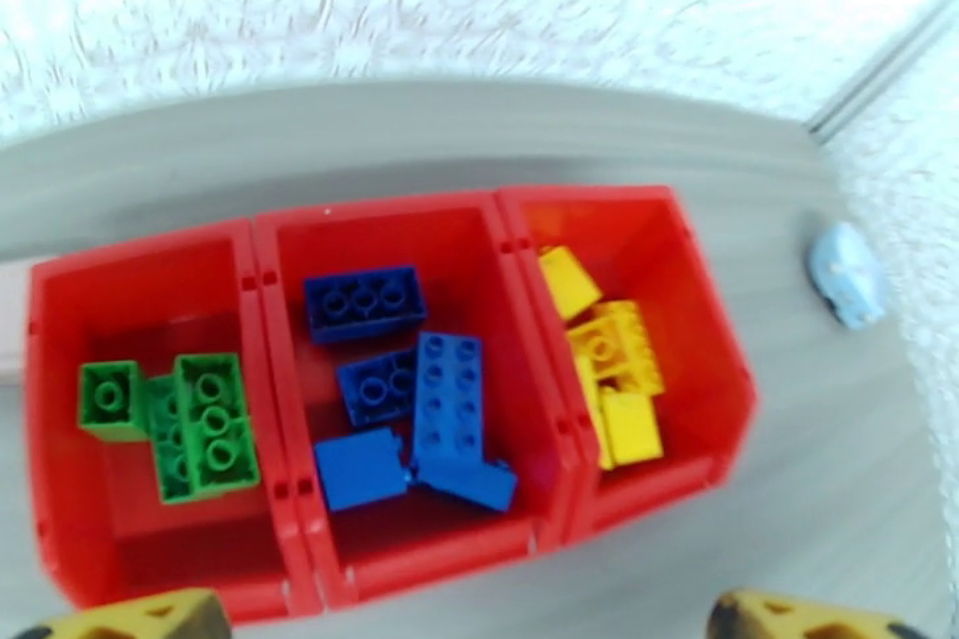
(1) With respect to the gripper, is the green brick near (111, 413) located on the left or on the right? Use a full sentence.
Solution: With the gripper as reference, the green brick near (111, 413) sits to the left.
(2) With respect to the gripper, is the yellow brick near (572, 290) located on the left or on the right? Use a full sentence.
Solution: With the gripper as reference, the yellow brick near (572, 290) sits to the right.
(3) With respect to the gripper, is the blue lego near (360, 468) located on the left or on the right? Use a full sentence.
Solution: With the gripper as reference, the blue lego near (360, 468) sits to the left.
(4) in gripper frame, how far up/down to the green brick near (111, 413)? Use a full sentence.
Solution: The up/down move of the end effector in its own frame that lines it up with the green brick near (111, 413) is 0.038 m down.
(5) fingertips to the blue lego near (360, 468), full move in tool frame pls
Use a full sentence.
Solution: Using the gripper's own axes, the move from the fingertips to the blue lego near (360, 468) is 0.047 m left, 0.074 m down and 0.146 m forward.
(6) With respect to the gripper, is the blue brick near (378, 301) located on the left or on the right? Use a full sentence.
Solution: With the gripper as reference, the blue brick near (378, 301) sits to the left.
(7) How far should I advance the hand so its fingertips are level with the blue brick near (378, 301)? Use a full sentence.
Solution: The forward offset of the blue brick near (378, 301) from the gripper's fingertips along the tool axis is 0.222 m.
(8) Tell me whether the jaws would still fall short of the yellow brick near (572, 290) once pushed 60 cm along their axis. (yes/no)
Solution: no
